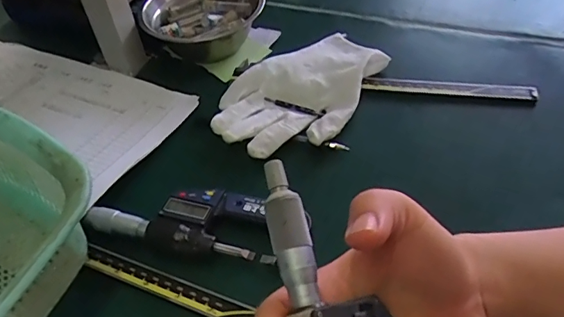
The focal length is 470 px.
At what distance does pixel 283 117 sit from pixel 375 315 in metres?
0.231

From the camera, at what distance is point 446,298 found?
0.230m

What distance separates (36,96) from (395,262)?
38.9 cm

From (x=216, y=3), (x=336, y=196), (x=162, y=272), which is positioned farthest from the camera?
(x=216, y=3)

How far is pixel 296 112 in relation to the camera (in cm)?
41.8

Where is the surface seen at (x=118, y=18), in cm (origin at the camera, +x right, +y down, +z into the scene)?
(-15.1, -12.9, 43.4)

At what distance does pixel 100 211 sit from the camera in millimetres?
353

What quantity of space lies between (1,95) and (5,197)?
16.4 cm

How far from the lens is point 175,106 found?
442 millimetres

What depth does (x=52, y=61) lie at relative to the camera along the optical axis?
49.6cm

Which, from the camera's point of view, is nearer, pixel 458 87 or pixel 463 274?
pixel 463 274

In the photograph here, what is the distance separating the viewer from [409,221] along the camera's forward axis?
0.220 meters

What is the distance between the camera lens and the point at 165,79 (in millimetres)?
469

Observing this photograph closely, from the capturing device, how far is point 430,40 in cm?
48.5

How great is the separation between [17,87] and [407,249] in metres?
0.429

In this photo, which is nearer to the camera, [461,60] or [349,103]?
[349,103]

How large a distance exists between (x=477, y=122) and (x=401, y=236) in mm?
226

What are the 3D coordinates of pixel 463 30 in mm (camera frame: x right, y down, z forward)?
(190, -133, 492)

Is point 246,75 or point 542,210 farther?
point 246,75

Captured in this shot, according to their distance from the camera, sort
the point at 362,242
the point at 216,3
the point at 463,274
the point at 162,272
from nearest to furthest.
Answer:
the point at 362,242
the point at 463,274
the point at 162,272
the point at 216,3

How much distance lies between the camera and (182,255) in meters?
0.328

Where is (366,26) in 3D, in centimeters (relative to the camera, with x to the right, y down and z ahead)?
(9.4, -14.7, 52.4)

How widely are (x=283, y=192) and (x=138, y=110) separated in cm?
26.3
